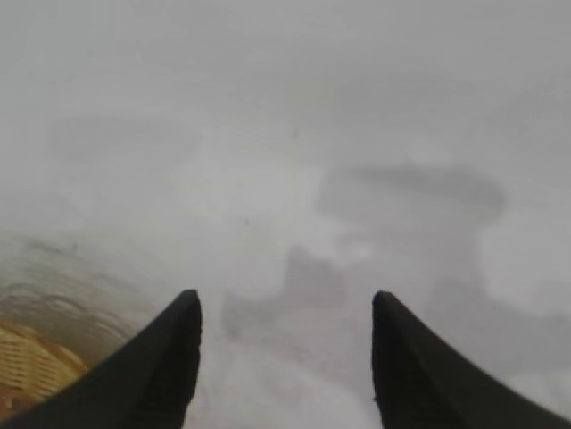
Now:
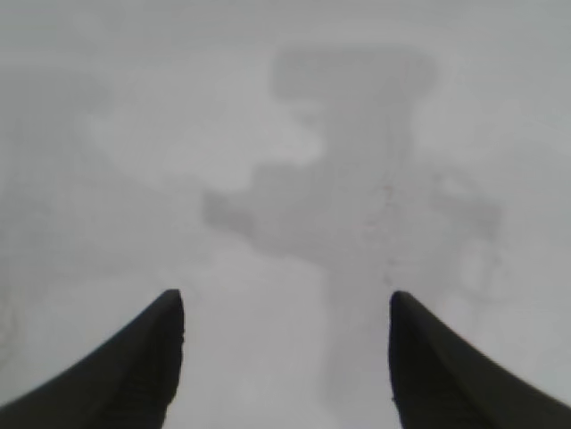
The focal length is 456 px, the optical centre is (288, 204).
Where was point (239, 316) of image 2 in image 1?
out of view
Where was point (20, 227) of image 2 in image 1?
[243, 362]
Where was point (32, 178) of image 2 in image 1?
[280, 308]
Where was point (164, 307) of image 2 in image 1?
on the gripper
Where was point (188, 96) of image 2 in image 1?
[526, 272]
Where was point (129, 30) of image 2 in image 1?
[468, 174]
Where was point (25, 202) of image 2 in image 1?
[260, 334]
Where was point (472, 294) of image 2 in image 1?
out of view
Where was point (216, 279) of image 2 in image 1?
out of view
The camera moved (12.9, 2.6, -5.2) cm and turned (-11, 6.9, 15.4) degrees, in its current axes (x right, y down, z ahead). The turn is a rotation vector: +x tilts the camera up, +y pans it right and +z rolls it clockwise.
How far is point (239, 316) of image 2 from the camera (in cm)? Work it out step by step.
Same point in image 1: out of view, so can't triangulate
Depth by eye ≈ 27.4 cm
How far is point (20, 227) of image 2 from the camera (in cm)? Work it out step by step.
Same point in image 1: (243, 362)
Lens distortion: small
Corrected for the turn = (243, 362) rotated by (11, -6.9, -15.4) degrees = (222, 284)
Parallax in x = 222 − 20 = 202 px
Pixels from centre = 222 − 288 = -66 px
Depth = (focal length × move right − pixels from centre × move ahead) / parallax = (456 × 12.9 − (-66) × (-5.2)) / 202 = (5882.4 − 343.2) / 202 = 5539.2 / 202 = 27.4 cm
